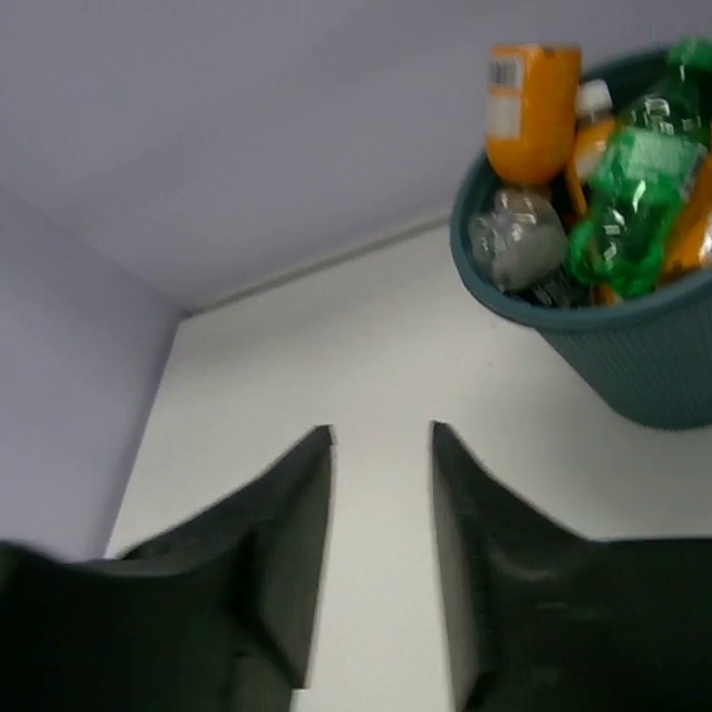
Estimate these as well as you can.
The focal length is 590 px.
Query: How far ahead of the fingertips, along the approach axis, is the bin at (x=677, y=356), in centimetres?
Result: Estimated 16.3 centimetres.
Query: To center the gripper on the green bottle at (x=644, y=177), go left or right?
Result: Right!
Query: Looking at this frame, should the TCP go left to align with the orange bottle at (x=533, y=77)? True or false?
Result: false
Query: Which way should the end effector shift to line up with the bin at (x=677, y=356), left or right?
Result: Pretty sure it's right.
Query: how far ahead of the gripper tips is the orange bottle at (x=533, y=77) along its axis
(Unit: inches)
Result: That'd be 12.0 inches.
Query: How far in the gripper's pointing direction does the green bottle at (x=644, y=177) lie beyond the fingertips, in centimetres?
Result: That'd be 22.7 centimetres.
